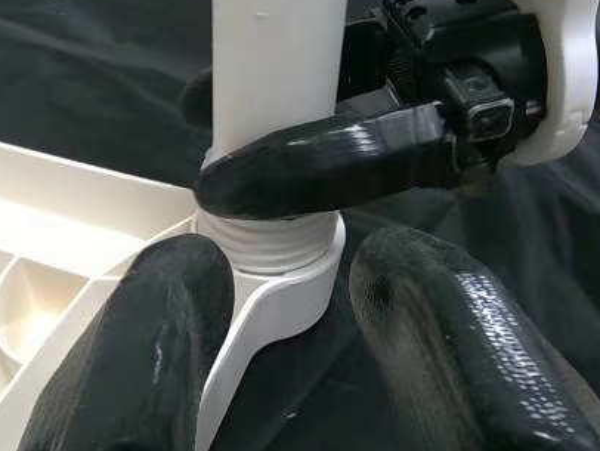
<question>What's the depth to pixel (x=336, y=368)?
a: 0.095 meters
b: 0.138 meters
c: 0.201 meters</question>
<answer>c</answer>
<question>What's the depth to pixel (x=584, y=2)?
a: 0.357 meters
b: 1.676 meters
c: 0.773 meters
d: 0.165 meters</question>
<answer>d</answer>
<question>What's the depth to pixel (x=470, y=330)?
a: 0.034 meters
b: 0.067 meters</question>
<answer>b</answer>
